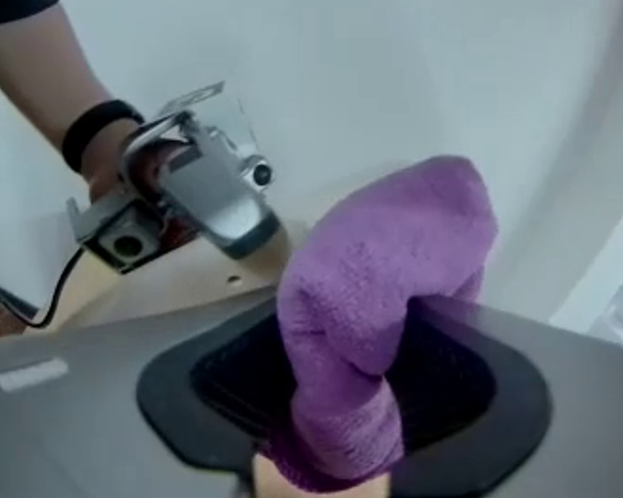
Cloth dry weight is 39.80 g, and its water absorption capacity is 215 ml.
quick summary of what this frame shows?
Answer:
A bunched-up purple cloth stands in front of a black piece with rounded corners, while a person's arm at the upper left holds a grey metal device.
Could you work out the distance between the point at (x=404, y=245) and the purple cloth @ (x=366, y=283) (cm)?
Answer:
1.7 cm.
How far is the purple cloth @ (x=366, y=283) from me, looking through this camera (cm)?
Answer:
8.8 cm.
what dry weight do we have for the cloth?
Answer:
The cloth's dry weight is 39.80 g.
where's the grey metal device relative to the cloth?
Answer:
to the left of the purple cloth
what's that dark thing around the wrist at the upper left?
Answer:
a black wristband
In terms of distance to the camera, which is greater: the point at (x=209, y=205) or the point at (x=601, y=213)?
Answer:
The point at (x=601, y=213).
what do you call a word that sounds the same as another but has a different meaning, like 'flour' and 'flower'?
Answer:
It's called a homophone.
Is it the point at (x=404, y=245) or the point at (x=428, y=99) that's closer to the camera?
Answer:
The point at (x=404, y=245).
